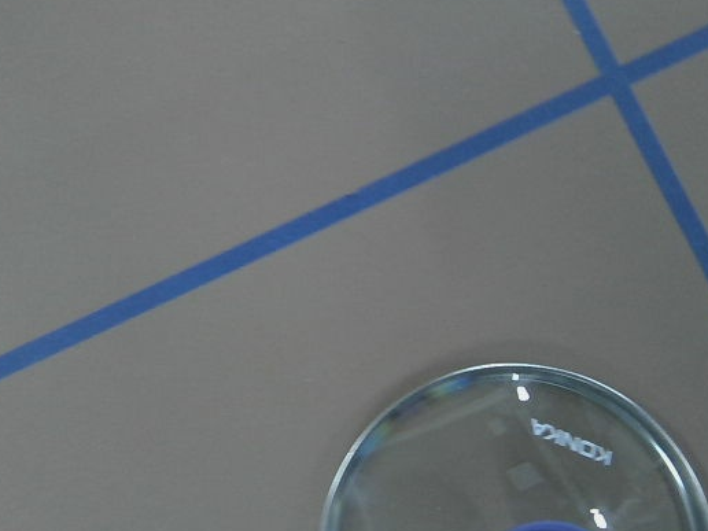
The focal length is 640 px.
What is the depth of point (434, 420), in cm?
30.0
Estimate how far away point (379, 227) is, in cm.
30.6
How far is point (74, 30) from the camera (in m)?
0.313
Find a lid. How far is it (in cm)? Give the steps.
Position in the image: (515, 496)
Edge pixels: (328, 495), (703, 495)
Size in pixels = 703 - 328 = 375 px
Physical size ~ 17.3 cm
Depth = focal length * physical size / size in pixels = 640 * 17.3 / 375 = 29.5 cm
